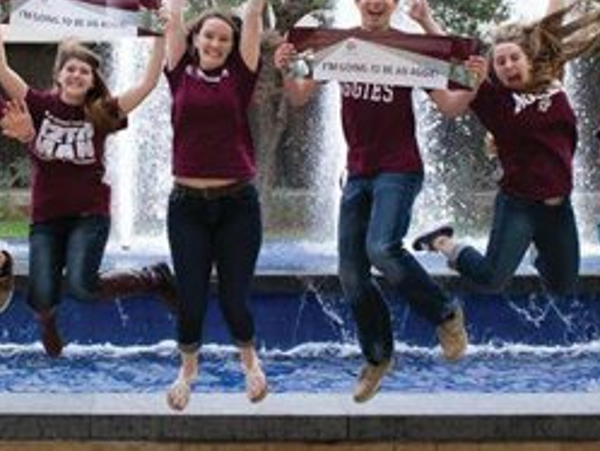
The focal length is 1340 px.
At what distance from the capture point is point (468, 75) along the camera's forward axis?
6866mm

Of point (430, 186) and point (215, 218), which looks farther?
point (430, 186)

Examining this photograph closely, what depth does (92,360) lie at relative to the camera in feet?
33.1

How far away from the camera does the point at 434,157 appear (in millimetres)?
28447

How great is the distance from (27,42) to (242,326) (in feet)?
96.9

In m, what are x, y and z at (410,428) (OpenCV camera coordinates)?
(0.54, 0.98, 6.63)

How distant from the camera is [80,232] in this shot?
24.0 ft

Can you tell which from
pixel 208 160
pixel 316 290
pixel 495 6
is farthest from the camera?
pixel 495 6

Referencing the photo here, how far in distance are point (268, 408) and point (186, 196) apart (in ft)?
3.69

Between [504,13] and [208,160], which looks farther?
[504,13]

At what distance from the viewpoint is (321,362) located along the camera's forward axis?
33.6 feet

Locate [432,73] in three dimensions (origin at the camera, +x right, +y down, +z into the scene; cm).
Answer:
(66, -76, 673)

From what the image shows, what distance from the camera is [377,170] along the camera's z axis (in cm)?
689

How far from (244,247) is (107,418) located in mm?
1061

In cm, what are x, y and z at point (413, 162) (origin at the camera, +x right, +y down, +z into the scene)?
(58, -32, 692)

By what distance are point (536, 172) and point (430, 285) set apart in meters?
0.92

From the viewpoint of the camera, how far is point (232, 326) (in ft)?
21.8

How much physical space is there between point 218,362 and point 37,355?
1.42 meters

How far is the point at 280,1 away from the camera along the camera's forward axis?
2276 centimetres

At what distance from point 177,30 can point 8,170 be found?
83.6ft

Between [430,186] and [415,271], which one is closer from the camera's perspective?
[415,271]

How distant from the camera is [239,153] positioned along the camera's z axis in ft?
21.3

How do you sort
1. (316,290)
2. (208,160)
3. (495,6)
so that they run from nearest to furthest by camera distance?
(208,160) < (316,290) < (495,6)
